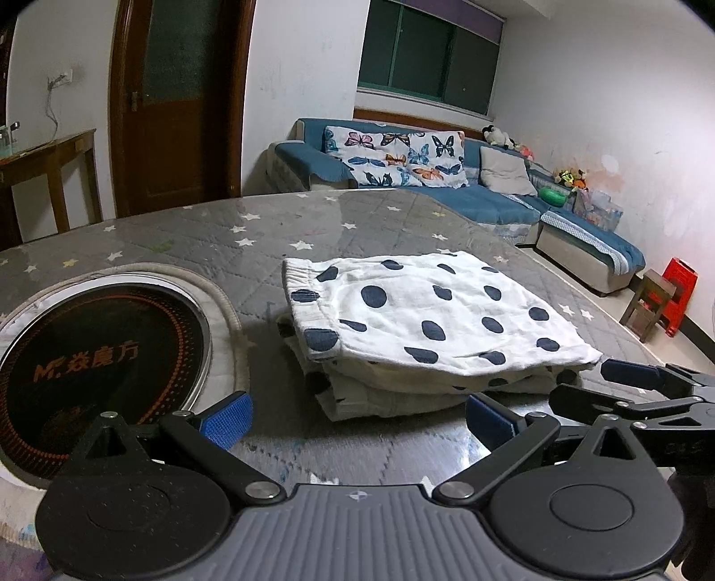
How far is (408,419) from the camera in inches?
8.37

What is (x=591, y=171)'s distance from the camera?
2303mm

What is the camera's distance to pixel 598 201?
85.82 inches

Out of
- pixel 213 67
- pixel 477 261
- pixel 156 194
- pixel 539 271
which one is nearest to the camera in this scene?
pixel 477 261

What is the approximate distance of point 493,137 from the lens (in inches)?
104.04

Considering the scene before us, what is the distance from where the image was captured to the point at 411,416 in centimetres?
21.4

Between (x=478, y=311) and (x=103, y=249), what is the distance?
1.528 feet

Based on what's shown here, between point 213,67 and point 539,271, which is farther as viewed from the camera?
point 213,67

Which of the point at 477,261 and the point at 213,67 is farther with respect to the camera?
the point at 213,67

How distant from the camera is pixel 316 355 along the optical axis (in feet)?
0.59

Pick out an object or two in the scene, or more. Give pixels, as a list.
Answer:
- sofa (447, 197)
- bench (649, 296)

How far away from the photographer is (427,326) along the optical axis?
245 millimetres

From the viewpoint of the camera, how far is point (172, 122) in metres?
1.74

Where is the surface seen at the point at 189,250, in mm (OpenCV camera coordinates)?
(-206, -74, 362)

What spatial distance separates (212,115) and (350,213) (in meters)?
2.07

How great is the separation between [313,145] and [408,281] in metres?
2.02

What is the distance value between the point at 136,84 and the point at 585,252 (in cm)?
333.0

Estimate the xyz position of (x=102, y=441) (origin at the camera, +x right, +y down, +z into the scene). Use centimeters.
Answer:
(-7.4, 3.8, 6.9)
